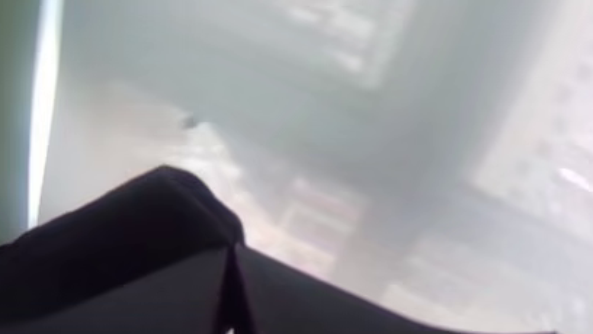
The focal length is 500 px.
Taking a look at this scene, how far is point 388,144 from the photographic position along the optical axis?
589mm

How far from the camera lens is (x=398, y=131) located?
1.899 feet

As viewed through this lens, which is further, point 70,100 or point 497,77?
point 70,100

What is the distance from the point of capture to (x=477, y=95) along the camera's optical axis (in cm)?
53.2

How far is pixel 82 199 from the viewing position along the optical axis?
776 millimetres

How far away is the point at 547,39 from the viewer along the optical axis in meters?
0.48

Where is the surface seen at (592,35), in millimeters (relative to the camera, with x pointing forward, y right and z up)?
(464, 327, 133)

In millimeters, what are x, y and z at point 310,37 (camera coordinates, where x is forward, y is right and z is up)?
(554, 17, 146)

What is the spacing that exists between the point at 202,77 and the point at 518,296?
0.53 meters

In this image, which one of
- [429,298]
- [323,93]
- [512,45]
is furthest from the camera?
[429,298]

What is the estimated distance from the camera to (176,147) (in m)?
0.68

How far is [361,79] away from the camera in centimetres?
56.1

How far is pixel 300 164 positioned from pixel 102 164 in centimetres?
31.6

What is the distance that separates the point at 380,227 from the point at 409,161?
10.3 centimetres

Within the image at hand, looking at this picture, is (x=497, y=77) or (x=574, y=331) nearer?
(x=497, y=77)

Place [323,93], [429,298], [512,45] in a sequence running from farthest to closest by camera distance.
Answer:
[429,298] > [323,93] > [512,45]

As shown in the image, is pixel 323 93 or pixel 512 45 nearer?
pixel 512 45

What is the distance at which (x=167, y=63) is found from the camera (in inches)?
24.33

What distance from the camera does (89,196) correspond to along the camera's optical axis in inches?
30.18

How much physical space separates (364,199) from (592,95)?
0.31 meters

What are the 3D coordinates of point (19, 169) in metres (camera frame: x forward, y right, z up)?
(0.796, -0.489, -0.010)

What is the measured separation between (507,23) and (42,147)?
27.85 inches

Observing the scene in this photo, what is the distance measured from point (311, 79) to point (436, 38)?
153 millimetres
